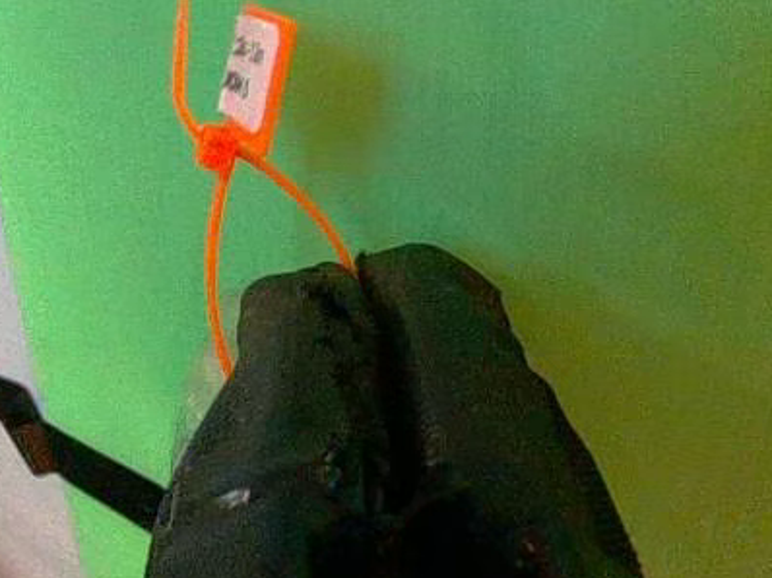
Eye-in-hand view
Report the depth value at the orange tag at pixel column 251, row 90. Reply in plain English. From the lens, the orange tag at pixel column 251, row 90 is about 4.1 inches away.
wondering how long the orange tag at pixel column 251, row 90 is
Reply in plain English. The estimate for the length of the orange tag at pixel column 251, row 90 is 0.7 inches.
